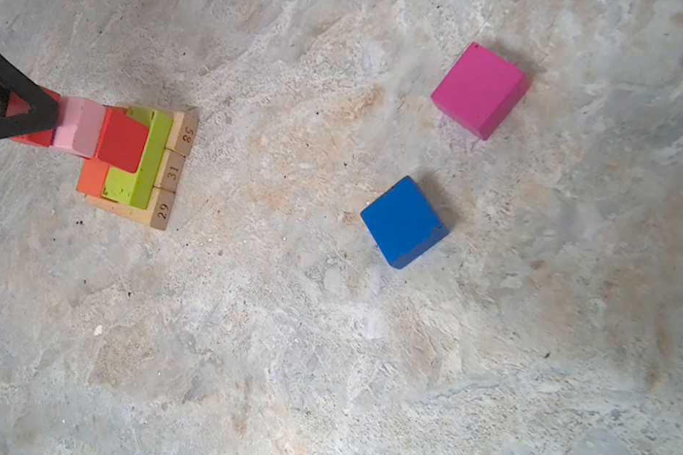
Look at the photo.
**Suppose two copies of the magenta cube at (x=485, y=84) slid sideways at the same speed in opposite directions. Which way, left or right, is the one that exits the photo first going?**
right

**Would cropping away the left half of this picture keep the magenta cube at (x=485, y=84) in view?**
yes

